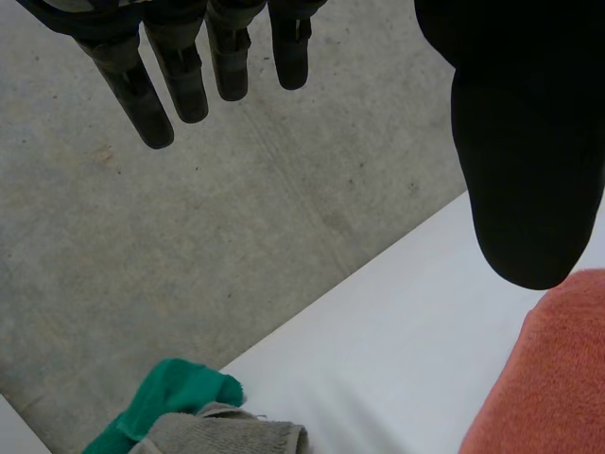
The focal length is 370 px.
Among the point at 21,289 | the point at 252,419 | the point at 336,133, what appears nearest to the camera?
the point at 252,419

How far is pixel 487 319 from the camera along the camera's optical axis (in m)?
0.371

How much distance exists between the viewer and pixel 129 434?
1.258ft

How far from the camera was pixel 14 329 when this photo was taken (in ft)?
1.865

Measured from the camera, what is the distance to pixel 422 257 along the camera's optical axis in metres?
0.599

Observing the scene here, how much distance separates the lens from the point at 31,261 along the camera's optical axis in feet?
1.879

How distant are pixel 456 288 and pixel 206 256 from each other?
0.406 metres

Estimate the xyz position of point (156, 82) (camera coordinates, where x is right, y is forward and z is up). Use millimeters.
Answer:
(-246, 618, 247)

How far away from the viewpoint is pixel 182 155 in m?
0.633

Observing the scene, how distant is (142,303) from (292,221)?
0.294 m

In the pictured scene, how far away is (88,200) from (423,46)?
27.55 inches

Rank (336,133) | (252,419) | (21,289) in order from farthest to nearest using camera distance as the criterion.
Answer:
(336,133)
(21,289)
(252,419)

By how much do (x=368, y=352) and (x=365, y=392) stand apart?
6.7 centimetres

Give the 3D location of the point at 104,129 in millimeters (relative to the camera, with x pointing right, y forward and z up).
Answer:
(-323, 598, 164)

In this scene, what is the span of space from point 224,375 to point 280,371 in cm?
7.7

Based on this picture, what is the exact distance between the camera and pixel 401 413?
1.053 ft

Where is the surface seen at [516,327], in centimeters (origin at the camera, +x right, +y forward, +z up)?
(19.6, 33.8, -9.0)

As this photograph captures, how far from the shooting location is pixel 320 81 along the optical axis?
0.701 metres

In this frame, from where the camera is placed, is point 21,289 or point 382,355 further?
point 21,289

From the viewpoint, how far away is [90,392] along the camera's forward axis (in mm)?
599

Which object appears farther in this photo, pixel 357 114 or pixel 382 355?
pixel 357 114

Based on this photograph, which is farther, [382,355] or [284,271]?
[284,271]

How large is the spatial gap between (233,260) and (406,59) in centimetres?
53.0
